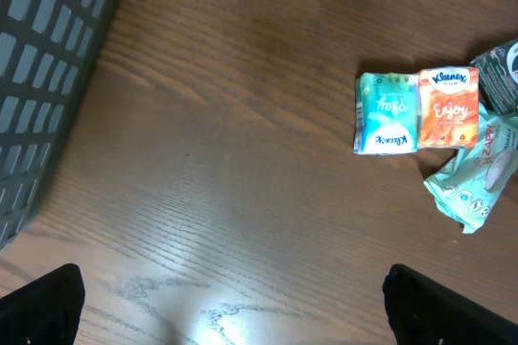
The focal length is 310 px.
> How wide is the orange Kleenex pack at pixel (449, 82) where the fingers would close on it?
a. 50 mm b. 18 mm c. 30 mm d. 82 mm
a. 50 mm
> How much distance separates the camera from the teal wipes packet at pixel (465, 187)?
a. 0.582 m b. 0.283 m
b. 0.283 m
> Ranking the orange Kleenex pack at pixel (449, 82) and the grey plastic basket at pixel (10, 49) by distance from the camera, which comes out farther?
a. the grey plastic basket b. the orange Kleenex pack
b. the orange Kleenex pack
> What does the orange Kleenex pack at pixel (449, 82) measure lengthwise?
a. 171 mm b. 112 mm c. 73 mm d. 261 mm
c. 73 mm
